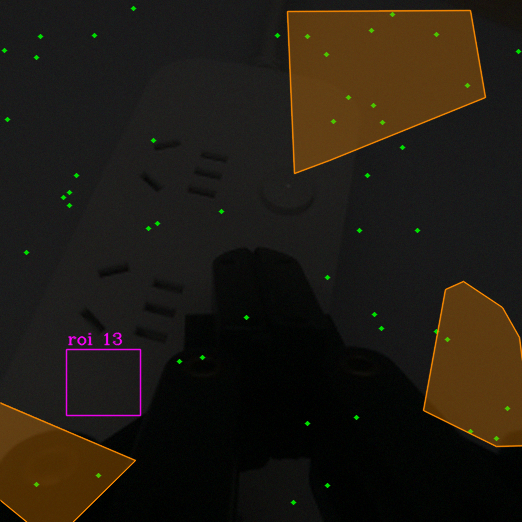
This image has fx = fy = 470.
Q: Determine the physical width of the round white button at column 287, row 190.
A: around 1.4cm
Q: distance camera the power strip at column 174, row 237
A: around 12.0cm
